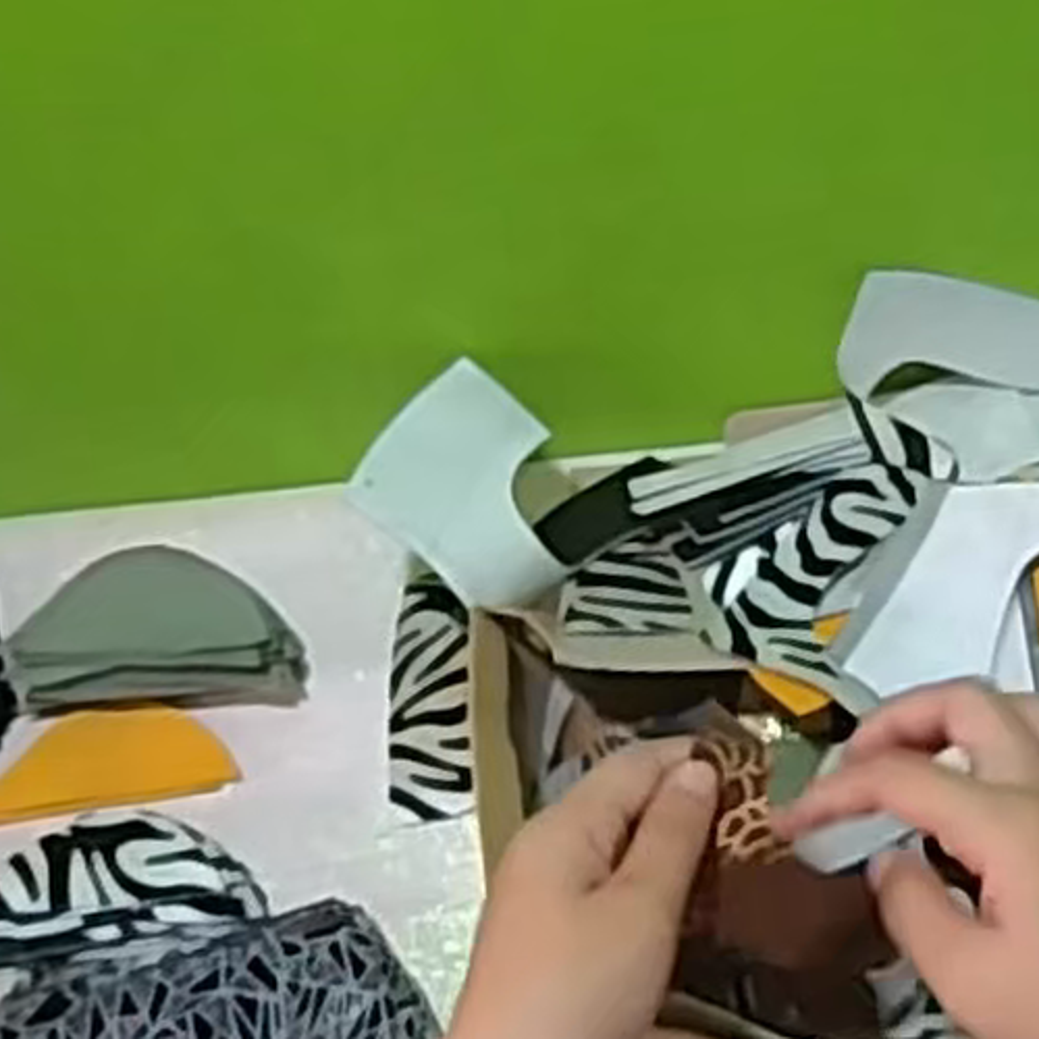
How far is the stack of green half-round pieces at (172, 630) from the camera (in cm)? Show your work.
Endpoints: (0, 651), (299, 636)
True span: about 13.4 cm
Span in the image = sqrt((299 - 0)^2 + (651 - 636)^2) = 299 px
Focal length: about 1560 px
Distance from the camera = focal length * true span / span in the image = 1560 * 13.4 / 299 = 69.9 cm
